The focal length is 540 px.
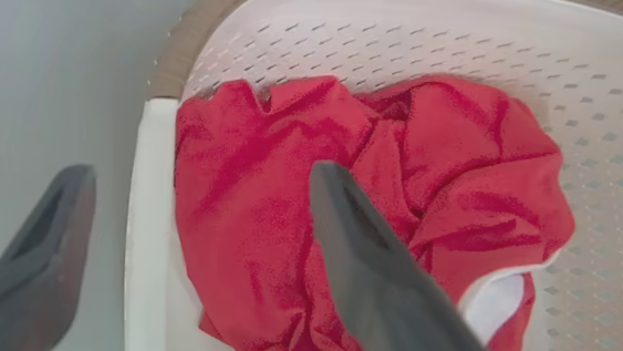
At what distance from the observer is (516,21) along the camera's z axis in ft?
0.824

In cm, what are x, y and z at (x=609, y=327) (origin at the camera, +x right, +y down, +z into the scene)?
(16.0, 8.1, 33.5)

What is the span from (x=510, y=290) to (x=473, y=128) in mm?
79

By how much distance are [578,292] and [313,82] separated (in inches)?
7.99

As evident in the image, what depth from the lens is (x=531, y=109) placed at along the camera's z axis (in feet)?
1.061

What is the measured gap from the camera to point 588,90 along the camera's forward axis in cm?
30.5

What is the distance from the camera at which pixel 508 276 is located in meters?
0.279

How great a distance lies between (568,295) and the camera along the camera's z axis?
34.9 centimetres

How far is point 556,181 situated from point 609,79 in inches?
2.28

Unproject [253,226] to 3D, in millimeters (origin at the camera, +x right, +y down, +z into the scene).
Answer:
(-27, 23, 253)

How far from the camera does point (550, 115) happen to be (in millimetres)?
328

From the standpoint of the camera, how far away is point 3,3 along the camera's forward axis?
0.242 meters

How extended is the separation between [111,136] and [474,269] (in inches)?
7.32

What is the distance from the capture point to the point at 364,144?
0.904 feet

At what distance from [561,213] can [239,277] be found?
0.561 ft

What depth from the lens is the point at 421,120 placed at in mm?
282

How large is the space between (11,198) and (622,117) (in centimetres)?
31.8

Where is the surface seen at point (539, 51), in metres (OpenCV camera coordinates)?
(0.110, -0.061, 0.278)
